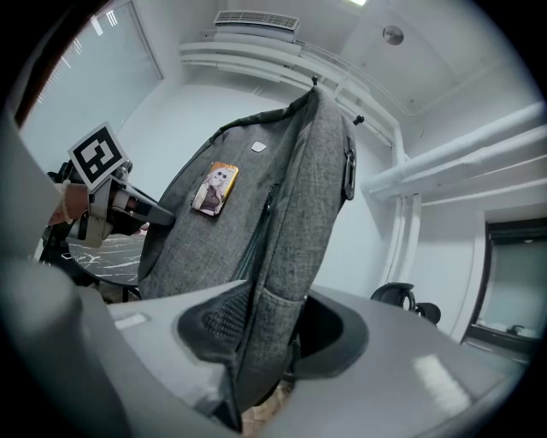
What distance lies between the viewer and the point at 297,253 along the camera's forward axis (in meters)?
0.08

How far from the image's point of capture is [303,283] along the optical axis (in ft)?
0.24

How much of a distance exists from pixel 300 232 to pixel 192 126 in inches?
64.12

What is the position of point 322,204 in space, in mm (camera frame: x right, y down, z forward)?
(32, -8, 80)

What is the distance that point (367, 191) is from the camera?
130.5 cm

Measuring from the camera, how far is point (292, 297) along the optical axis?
0.231 feet

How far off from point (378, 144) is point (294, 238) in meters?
2.27

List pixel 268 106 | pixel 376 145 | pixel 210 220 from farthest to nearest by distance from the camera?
pixel 376 145
pixel 268 106
pixel 210 220

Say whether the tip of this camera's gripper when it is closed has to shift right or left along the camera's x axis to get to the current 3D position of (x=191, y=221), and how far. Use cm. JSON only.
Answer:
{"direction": "left", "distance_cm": 9.5}

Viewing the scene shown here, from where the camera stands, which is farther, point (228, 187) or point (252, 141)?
point (252, 141)

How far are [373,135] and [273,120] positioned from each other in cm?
207.5

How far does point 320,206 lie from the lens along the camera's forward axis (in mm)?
80

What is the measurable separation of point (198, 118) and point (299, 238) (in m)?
1.69

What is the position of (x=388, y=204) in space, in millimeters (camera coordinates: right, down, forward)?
(1522, -160, 1377)

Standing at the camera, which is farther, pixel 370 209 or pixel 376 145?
pixel 376 145

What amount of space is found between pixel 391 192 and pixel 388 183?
13.6 cm

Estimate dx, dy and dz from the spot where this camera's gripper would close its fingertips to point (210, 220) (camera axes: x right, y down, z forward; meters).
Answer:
(-0.067, -0.049, 0.035)

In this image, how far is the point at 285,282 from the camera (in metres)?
0.07

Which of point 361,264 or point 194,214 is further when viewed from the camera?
point 361,264

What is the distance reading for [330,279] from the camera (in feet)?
3.76

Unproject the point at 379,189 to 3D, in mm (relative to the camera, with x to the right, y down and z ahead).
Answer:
(1171, -303, 1173)

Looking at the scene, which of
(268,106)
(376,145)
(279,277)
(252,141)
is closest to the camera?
(279,277)

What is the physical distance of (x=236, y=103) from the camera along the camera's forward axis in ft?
3.80

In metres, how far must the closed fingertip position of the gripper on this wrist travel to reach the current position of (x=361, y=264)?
1.56

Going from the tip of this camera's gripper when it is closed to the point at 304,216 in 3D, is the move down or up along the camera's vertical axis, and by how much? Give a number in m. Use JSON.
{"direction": "up", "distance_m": 0.054}

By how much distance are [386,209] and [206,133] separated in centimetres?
229.5

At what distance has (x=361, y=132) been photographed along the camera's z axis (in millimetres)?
1418
